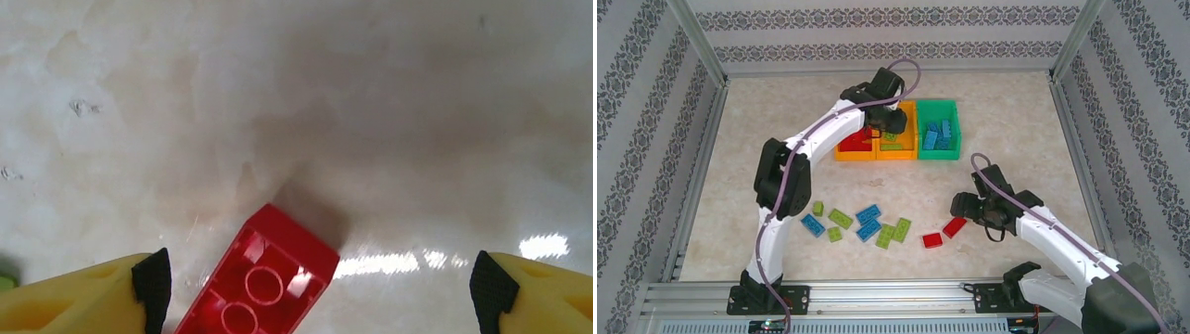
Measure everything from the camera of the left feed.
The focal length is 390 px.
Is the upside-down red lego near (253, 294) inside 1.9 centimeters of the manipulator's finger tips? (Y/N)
N
